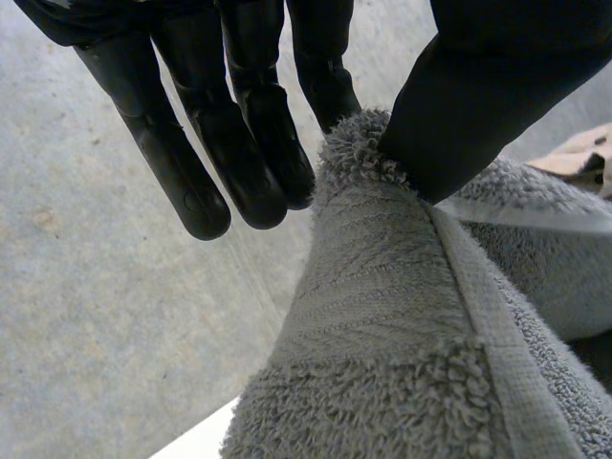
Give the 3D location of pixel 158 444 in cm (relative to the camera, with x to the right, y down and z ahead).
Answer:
(-24.1, 34.3, 60.4)

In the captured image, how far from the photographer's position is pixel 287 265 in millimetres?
720

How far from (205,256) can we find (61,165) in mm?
261

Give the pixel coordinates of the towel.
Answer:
[402, 343]

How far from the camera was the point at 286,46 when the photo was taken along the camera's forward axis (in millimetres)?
750

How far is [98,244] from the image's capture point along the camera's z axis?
588mm

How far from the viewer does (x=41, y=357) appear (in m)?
0.547

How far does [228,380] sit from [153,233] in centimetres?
28.5

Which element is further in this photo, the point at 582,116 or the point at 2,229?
the point at 582,116

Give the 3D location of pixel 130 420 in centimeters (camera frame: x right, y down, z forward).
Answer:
(-27.9, 29.7, 59.0)

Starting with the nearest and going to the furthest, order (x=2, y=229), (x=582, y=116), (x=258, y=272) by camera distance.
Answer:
(x=2, y=229) → (x=258, y=272) → (x=582, y=116)

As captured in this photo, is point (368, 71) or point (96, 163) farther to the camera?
point (368, 71)

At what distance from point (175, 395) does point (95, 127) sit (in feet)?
1.496

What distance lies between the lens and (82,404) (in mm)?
565

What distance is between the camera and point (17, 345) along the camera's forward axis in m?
0.536

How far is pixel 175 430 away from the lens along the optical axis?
616 millimetres

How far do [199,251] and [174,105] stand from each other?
0.258m

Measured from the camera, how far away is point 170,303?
0.627m
